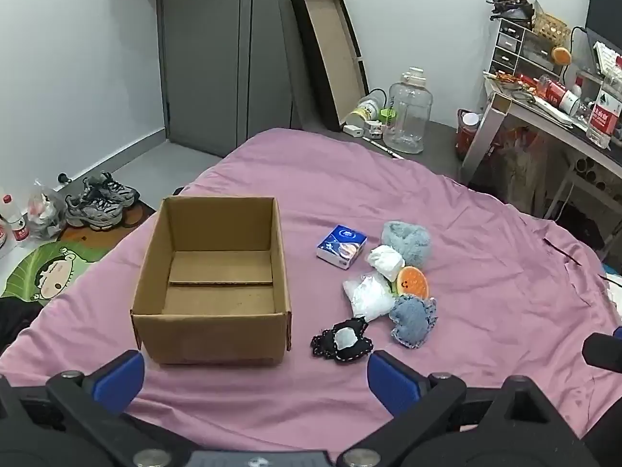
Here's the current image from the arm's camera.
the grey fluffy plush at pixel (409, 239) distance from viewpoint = 46.5 cm
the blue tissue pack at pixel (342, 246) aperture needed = 5.5 cm
